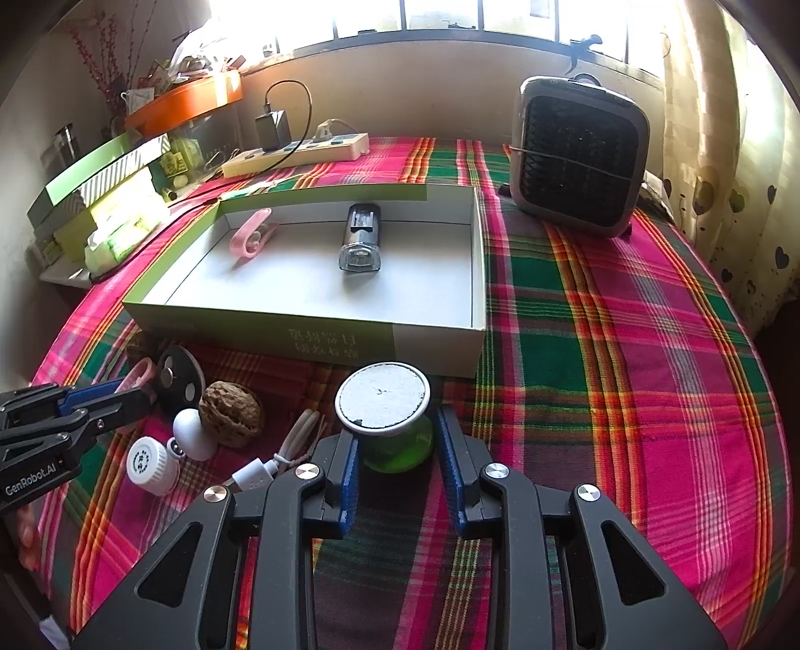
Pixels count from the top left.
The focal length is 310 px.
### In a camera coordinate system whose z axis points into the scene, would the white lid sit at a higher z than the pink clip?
no

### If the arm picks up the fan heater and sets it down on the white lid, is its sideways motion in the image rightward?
no

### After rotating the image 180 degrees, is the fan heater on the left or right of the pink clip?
left

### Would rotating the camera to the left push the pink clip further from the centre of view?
no

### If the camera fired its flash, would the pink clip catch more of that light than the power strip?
yes

